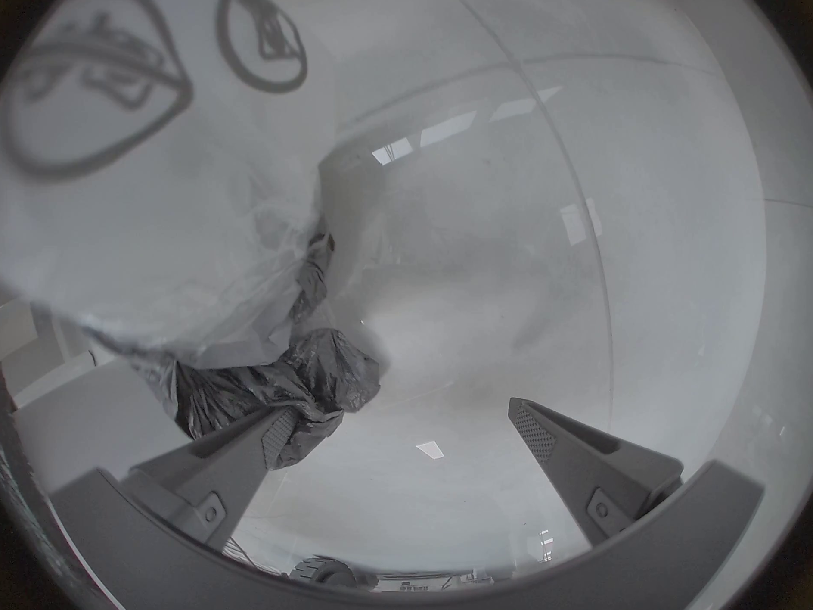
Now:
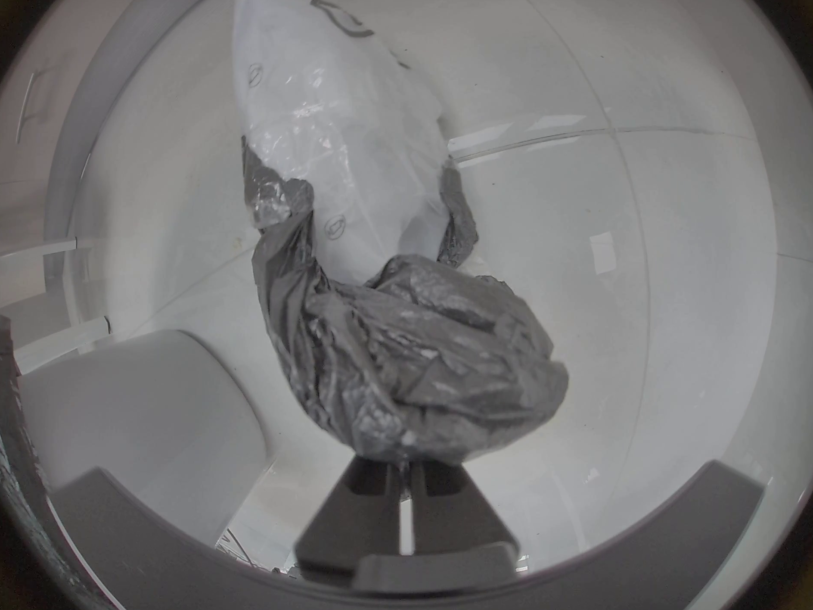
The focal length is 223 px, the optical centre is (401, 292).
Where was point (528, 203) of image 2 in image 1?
[407, 170]
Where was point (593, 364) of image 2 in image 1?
[534, 348]
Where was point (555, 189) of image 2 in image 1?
[441, 147]
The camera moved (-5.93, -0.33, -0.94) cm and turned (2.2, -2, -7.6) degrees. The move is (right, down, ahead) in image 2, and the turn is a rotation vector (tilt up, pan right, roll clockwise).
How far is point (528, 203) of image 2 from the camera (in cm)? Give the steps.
Same point in image 1: (407, 170)
Lens distortion: too large to triangulate
Depth: about 11.3 cm
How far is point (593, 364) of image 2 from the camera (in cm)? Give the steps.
Same point in image 1: (534, 348)
Lens distortion: too large to triangulate
Depth: about 12.5 cm
